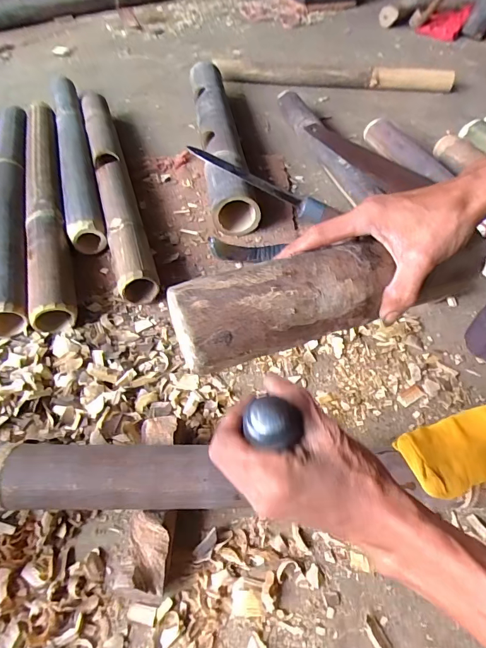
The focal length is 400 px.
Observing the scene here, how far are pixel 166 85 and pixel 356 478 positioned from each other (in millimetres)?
1221

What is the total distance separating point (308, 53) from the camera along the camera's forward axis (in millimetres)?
1218

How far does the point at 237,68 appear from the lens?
3.494 feet

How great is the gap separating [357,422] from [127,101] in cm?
96.1

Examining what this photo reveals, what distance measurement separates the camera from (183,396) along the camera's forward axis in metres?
0.496

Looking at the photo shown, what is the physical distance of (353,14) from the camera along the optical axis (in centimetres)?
132.1

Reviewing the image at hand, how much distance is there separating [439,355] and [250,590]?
37.3 cm

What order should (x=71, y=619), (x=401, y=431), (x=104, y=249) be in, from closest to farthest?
(x=71, y=619) → (x=401, y=431) → (x=104, y=249)

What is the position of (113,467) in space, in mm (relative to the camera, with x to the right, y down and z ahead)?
(-116, 129, 357)

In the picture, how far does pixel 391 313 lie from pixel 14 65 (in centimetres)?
145.5

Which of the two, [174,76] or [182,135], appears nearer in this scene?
[182,135]

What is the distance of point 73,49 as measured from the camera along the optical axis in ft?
4.150

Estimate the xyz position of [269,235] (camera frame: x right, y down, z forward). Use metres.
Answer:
(0.046, -0.151, 0.678)

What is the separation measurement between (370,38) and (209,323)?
132.7 cm

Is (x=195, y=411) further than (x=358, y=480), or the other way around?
(x=195, y=411)

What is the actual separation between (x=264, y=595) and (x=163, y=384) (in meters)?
0.254

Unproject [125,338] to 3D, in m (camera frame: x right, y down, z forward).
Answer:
(-0.161, 0.020, 0.545)

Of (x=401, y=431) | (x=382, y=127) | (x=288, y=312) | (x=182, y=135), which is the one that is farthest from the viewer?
(x=182, y=135)

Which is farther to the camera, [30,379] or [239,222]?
[239,222]

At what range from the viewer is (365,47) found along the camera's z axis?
3.787ft

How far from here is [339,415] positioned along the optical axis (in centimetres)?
48.9

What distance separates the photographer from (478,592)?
199 millimetres

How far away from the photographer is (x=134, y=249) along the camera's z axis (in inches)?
22.18
